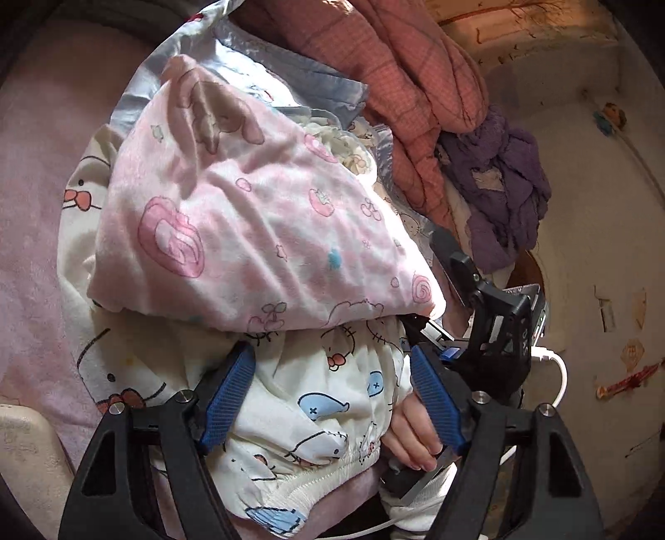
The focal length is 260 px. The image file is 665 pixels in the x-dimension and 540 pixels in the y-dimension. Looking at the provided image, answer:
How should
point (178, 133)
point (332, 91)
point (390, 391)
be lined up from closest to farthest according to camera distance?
point (178, 133), point (390, 391), point (332, 91)

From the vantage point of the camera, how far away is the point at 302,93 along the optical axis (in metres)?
0.266

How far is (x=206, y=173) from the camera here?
96 mm

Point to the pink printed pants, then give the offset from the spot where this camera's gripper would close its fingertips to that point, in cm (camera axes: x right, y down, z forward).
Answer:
(249,224), offset (-3.4, -5.7, -2.8)

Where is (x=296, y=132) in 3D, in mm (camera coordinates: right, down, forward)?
(-21, -87, 135)

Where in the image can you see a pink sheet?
(38, 208)

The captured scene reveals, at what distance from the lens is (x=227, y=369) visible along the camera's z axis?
87 millimetres

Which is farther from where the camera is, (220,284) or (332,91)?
(332,91)

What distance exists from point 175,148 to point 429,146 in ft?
1.755

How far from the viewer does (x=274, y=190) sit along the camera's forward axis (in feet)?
0.386

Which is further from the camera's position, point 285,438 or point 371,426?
point 371,426

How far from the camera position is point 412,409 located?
0.566 ft

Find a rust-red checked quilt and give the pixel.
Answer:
(399, 71)

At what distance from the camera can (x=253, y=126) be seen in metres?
0.109

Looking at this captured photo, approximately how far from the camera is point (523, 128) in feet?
1.511

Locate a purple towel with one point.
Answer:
(503, 187)

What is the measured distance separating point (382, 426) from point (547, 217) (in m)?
1.494

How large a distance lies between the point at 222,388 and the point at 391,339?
0.548ft

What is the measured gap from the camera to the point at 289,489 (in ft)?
0.285

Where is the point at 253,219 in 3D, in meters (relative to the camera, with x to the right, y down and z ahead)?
(-0.033, -0.025, 0.103)

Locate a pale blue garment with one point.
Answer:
[291, 71]

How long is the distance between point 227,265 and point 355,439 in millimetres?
136
